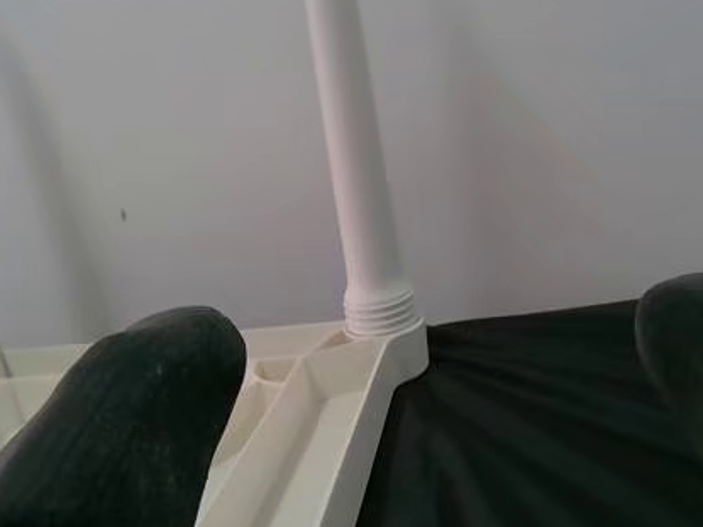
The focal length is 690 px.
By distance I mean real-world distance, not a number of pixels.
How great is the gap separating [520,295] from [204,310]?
46.0 cm

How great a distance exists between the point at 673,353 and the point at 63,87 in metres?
0.58

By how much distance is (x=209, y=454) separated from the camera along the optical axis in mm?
87

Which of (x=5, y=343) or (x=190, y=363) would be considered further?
(x=5, y=343)

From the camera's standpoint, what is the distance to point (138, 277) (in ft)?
1.97

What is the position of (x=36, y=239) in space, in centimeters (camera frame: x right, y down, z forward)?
(-27.1, -2.0, 60.5)

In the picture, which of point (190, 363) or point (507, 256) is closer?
point (190, 363)

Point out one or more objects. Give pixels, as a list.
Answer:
- pale wall (656, 43)
- cloth (556, 482)

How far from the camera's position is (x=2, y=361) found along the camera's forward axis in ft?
1.98

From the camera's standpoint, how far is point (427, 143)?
0.53 meters

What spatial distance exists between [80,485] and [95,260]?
574 millimetres

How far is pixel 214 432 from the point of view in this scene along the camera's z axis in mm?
89

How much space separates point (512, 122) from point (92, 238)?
36.5cm

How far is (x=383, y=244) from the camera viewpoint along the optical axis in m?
0.47

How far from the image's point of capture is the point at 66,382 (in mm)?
74

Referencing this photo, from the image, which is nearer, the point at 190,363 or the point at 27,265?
the point at 190,363

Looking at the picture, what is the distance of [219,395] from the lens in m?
0.09

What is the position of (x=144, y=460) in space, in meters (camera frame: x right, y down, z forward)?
(-0.021, 0.020, 0.072)
